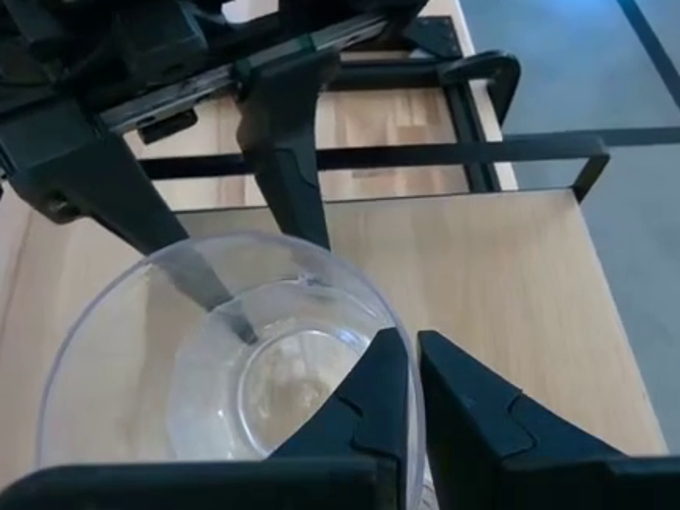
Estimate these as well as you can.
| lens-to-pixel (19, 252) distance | 15.7 inches |
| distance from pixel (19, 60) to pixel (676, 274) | 56.3 inches |
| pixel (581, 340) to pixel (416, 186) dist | 9.6 inches |
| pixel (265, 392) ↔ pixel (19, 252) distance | 13.2 inches |
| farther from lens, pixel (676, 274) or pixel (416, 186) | Pixel (676, 274) |
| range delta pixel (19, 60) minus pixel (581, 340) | 9.4 inches |
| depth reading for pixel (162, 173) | 8.6 inches |
